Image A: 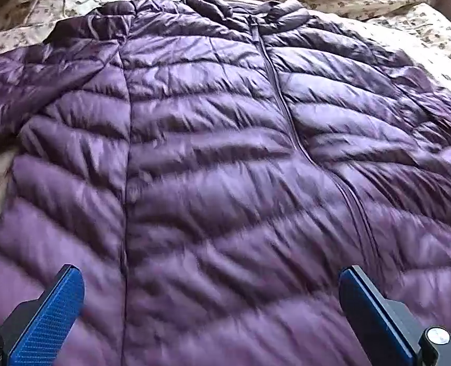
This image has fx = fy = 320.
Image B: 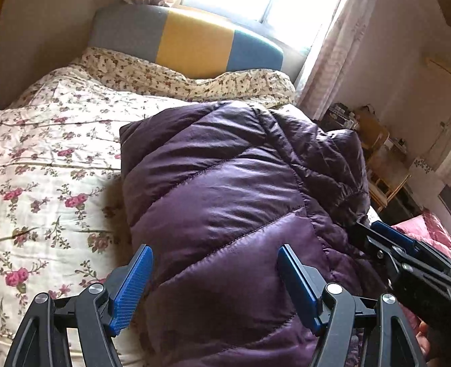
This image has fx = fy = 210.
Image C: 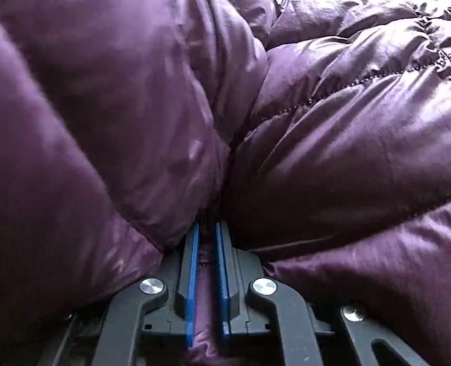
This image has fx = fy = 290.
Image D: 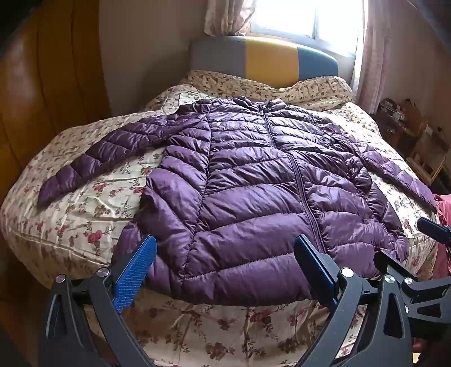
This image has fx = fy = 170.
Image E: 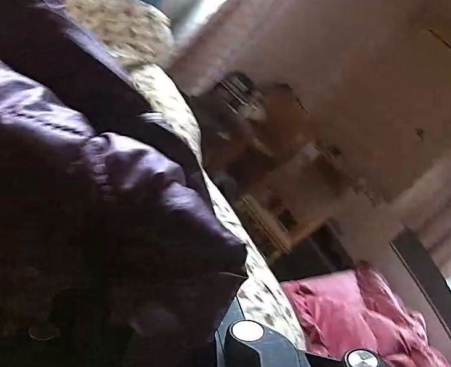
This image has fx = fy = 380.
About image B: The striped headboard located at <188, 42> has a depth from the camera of 82.2 centimetres.
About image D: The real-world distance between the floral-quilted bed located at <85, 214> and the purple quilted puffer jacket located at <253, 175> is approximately 29.4 centimetres.
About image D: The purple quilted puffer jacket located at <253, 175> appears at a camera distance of 25.0 centimetres.
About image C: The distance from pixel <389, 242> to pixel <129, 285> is 7.3 centimetres.
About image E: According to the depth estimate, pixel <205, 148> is 198.5 centimetres from the camera.
